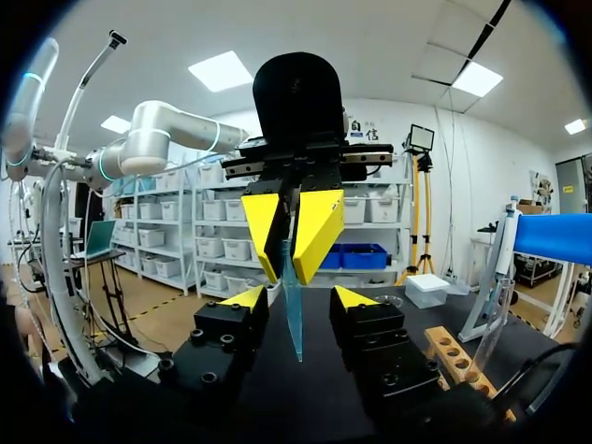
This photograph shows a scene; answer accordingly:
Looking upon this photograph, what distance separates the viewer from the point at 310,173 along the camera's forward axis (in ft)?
0.37

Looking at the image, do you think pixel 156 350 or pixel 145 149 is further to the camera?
pixel 156 350

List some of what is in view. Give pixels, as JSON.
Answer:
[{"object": "tube", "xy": [295, 327]}]

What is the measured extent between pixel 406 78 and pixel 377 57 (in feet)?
1.67

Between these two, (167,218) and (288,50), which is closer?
(288,50)

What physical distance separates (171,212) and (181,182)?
428 millimetres

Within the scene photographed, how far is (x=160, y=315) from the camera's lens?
59.85 inches

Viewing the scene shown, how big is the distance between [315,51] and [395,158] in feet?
4.40

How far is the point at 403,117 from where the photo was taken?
2093mm

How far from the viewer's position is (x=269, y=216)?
8.5 centimetres

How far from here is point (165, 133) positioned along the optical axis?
0.37 meters

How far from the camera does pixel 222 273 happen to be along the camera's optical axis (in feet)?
7.00

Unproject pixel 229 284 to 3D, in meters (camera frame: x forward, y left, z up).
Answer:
(2.023, 0.735, -0.695)

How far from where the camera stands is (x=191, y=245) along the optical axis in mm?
2616

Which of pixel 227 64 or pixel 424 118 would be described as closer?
pixel 227 64

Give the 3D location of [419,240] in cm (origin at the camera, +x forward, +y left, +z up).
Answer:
(206.4, -150.2, -23.9)

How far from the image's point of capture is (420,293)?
45.6 cm

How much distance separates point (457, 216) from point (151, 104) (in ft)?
9.93
